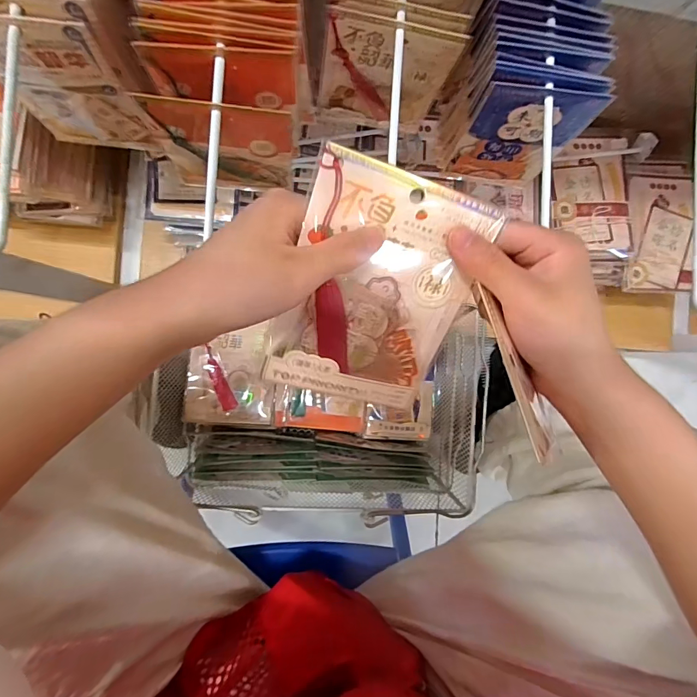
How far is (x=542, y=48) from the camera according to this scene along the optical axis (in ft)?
0.952

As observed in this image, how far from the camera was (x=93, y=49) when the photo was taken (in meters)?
0.280

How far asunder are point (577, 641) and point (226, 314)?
0.327 meters

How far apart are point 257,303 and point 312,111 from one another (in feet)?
0.939

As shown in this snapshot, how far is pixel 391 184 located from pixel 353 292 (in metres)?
0.060

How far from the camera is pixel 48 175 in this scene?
18.24 inches

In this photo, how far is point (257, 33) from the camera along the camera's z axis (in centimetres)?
27.5

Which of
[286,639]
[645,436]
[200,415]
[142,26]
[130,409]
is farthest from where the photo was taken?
[200,415]

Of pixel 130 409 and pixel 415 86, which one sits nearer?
pixel 415 86

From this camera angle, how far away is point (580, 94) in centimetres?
29.1

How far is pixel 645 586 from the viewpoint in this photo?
27.6 cm

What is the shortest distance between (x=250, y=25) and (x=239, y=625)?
46.1 centimetres

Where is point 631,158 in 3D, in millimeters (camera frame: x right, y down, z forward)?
(384, -258, 534)

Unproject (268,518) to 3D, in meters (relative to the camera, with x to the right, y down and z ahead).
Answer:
(-0.130, 0.278, 0.694)

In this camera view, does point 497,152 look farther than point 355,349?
Yes

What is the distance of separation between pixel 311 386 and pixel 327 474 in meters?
0.290

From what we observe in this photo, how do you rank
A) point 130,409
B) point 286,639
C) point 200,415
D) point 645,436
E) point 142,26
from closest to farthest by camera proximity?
point 645,436 → point 142,26 → point 286,639 → point 130,409 → point 200,415

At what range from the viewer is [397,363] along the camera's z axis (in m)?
0.257

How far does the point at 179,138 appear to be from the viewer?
310mm

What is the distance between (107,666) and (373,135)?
571 millimetres

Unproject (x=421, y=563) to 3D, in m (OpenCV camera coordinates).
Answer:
(0.073, 0.211, 0.407)

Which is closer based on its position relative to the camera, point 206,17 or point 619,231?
point 206,17

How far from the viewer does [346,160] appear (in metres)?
0.193
